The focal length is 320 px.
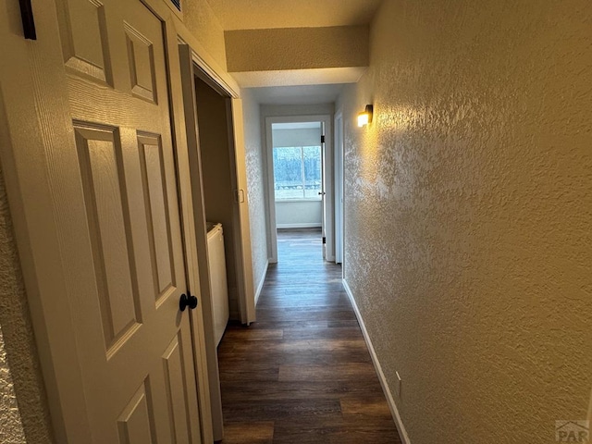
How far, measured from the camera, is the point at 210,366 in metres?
1.71

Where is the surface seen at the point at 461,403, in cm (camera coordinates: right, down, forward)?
(53, 59, 103)

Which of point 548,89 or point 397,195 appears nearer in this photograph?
point 548,89

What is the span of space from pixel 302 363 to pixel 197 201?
1470 mm

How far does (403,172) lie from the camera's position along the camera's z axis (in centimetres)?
153

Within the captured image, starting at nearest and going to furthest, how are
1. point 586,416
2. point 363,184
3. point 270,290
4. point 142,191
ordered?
point 586,416, point 142,191, point 363,184, point 270,290

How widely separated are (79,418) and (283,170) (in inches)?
264

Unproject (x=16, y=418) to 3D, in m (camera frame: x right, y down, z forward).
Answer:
(-0.49, 0.35, 0.56)

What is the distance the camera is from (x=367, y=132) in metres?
2.33

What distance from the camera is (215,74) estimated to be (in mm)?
1850

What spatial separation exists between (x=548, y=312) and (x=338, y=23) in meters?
2.08

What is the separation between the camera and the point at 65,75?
673mm

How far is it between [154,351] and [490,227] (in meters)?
1.09

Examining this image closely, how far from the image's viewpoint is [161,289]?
1.13 metres

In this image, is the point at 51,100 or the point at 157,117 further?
the point at 157,117

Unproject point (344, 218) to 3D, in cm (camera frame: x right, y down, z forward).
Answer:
(55, -4, 364)

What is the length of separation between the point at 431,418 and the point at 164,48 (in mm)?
1766

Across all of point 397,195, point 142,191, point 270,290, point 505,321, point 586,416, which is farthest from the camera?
point 270,290

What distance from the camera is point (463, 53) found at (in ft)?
3.08

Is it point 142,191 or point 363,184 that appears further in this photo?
point 363,184

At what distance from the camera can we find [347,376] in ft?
7.16

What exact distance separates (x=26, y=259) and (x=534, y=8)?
1085mm

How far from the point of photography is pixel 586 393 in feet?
1.88
